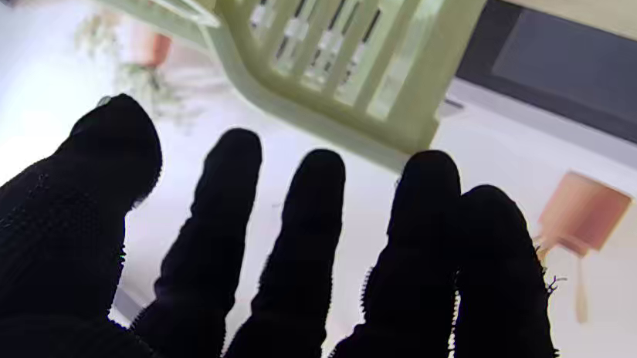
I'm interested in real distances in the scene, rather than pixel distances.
### What is the direct line distance between point (435, 146) and point (503, 148)?
8.8 cm.

### does point (321, 114) sit closer to the lens than point (99, 88) does
Yep.

### Guess how far point (503, 148) is from the lens.
61.2 cm.

### In this picture, how far from the camera is point (435, 146)?
64.9 cm.

### So how far away from us is point (239, 14) in this picture?
22.5 cm.

### How far is point (529, 216) from me, looking through this camera?
60.4 cm.

### How far is point (11, 44) from where the picture was taken?
84.1 cm.

